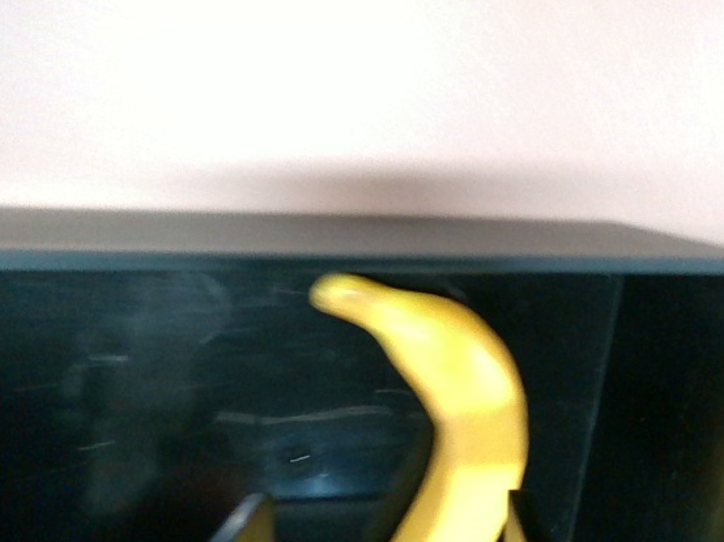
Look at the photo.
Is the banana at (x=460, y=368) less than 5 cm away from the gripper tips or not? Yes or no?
No.
